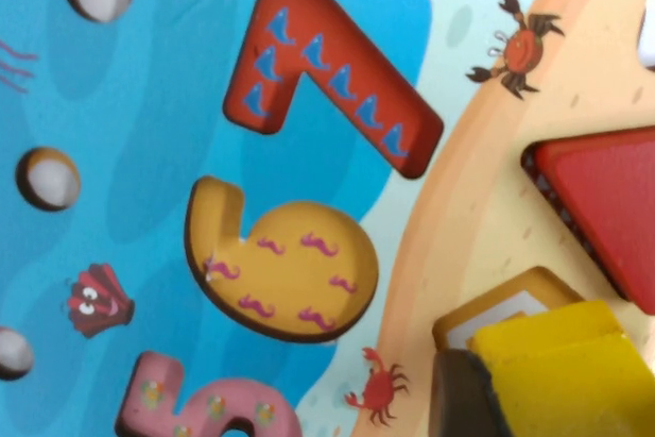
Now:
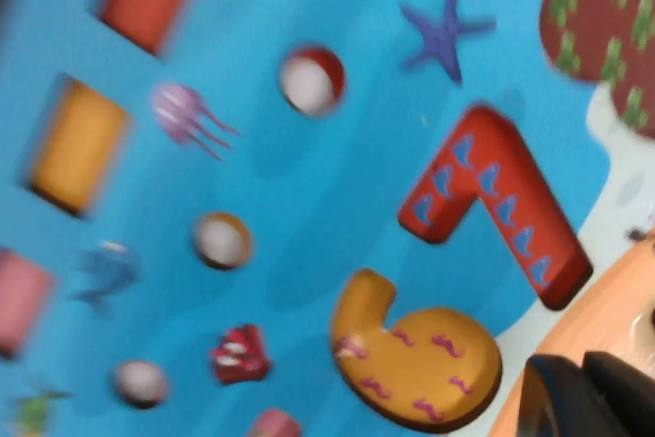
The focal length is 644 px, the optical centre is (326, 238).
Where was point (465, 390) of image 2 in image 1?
[350, 289]
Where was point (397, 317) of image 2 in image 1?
[252, 223]
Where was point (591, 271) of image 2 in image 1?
[443, 126]
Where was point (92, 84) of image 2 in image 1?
out of view
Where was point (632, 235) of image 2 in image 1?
[475, 76]
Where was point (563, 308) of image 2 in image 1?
[422, 174]
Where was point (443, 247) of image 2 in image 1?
[280, 135]
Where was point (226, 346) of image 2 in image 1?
[81, 293]
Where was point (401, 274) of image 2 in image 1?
[246, 175]
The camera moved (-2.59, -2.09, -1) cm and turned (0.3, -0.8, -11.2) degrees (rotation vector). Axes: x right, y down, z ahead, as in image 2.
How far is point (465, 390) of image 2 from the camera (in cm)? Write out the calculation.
Match in image 1: (350, 289)
Lens distortion: small
Without the rotation = (350, 289) rotated by (-0.3, 0.8, 11.2) degrees = (348, 297)
Disparity in x = 348 - 465 = -117 px
Pixels from centre = 348 - 326 = 22 px
Depth = (focal length * move right - pixels from centre * move ahead) / disparity = (644 * (-2.59) - 22 * (-1)) / (-117) = (-1667.96 - (-22)) / (-117) = -1645.96 / (-117) = 14.1 cm
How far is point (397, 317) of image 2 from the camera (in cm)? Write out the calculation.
Match in image 1: (252, 223)
Lens distortion: small
Without the rotation = (252, 223) rotated by (-0.3, 0.8, 11.2) degrees = (265, 213)
Disparity in x = 265 - 397 = -132 px
Pixels from centre = 265 - 326 = -61 px
Depth = (focal length * move right - pixels from centre * move ahead) / disparity = (644 * (-2.59) - (-61) * (-1)) / (-132) = (-1667.96 - 61) / (-132) = -1728.96 / (-132) = 13.1 cm
